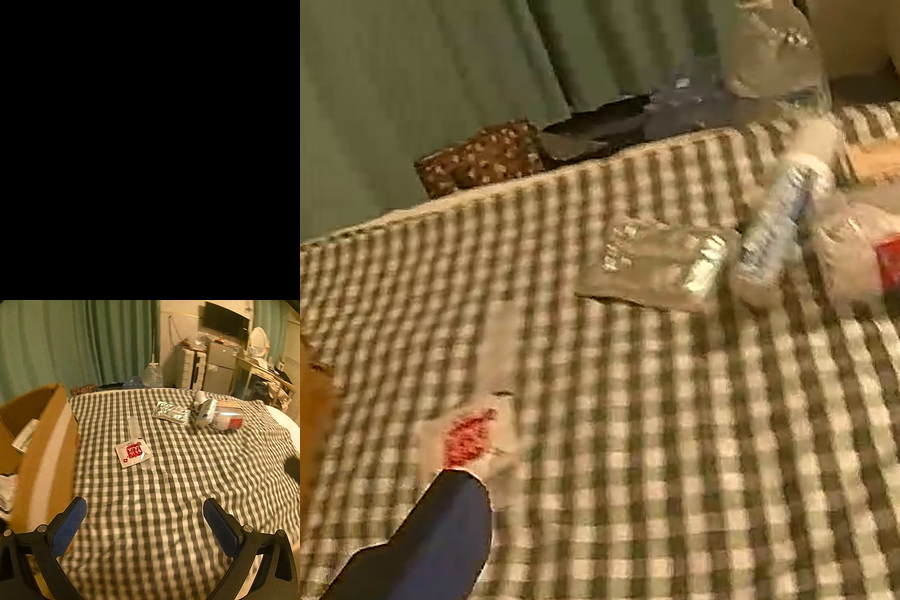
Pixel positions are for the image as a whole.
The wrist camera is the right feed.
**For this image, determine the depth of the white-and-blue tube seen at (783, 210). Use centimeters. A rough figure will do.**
34 centimeters

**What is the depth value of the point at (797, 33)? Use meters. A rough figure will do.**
1.42 meters

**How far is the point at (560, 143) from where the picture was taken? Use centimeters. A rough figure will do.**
199 centimeters

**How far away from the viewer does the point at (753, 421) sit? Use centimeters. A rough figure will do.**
32 centimeters

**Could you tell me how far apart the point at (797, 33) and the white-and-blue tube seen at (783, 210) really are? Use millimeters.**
1270 millimeters

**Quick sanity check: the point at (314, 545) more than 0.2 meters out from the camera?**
yes

